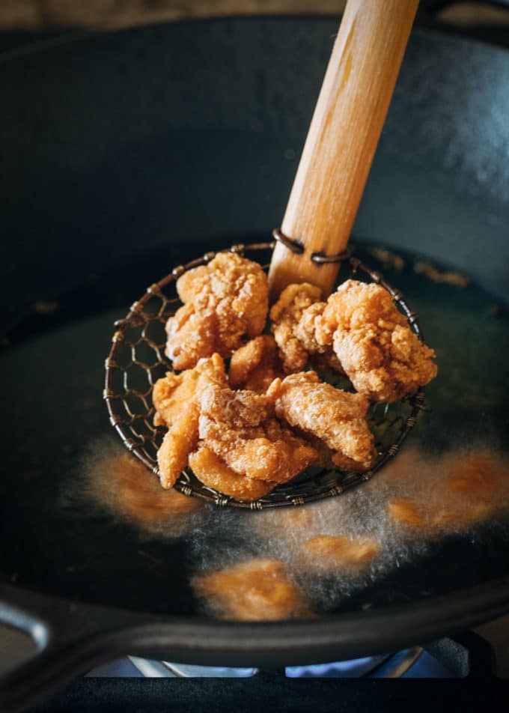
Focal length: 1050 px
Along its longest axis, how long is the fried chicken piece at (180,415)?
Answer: It's 5.5 centimeters long.
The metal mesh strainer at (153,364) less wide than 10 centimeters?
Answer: No
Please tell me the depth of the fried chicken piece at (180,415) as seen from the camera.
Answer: About 43.2 centimeters from the camera.
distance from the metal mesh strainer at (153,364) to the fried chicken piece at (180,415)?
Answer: Roughly 7.7 centimeters in a straight line.
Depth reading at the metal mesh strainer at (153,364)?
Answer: The metal mesh strainer at (153,364) sits about 50.5 centimeters away.
